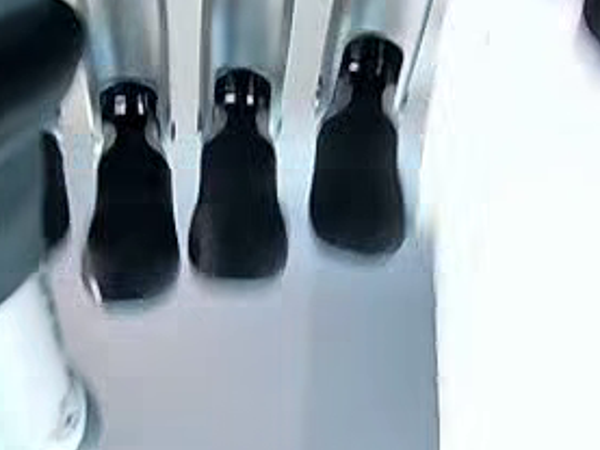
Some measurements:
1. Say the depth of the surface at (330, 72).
~13.9 centimeters
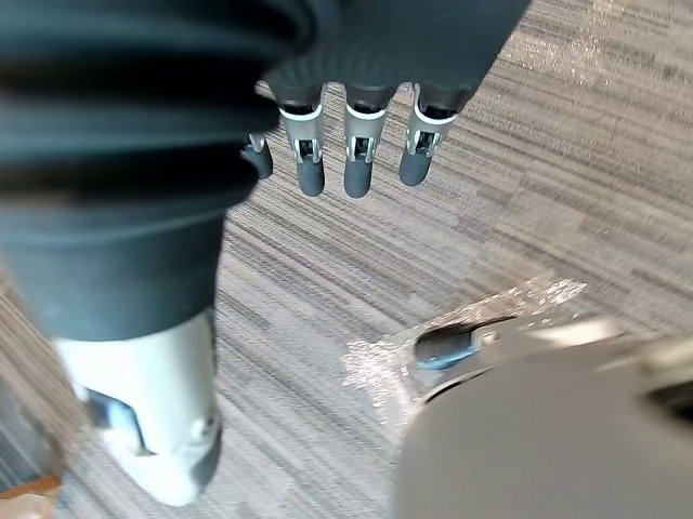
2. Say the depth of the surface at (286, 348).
~65.8 centimeters
